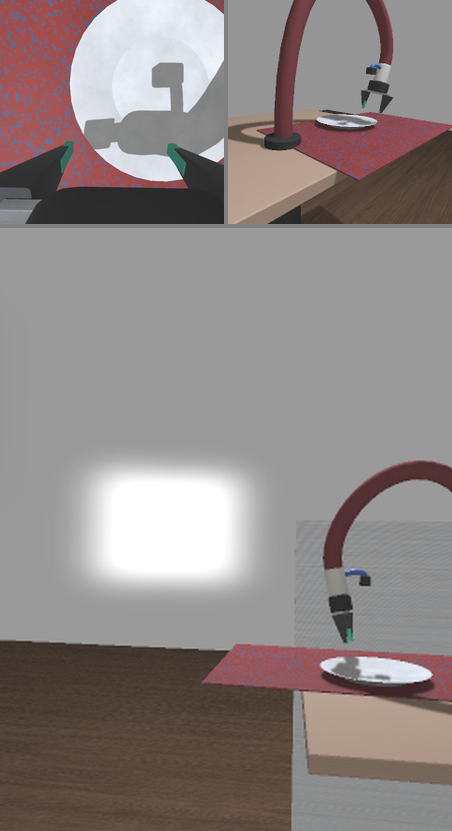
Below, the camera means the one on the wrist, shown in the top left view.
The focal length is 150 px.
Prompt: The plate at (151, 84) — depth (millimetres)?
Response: 190 millimetres

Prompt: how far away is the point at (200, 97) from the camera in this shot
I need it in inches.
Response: 7.8 inches

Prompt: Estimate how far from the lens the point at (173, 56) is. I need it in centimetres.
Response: 19.2 centimetres

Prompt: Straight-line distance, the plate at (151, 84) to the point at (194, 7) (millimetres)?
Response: 106 millimetres

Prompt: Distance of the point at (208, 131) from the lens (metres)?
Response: 0.193 metres

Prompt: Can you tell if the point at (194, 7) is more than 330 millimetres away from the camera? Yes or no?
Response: no

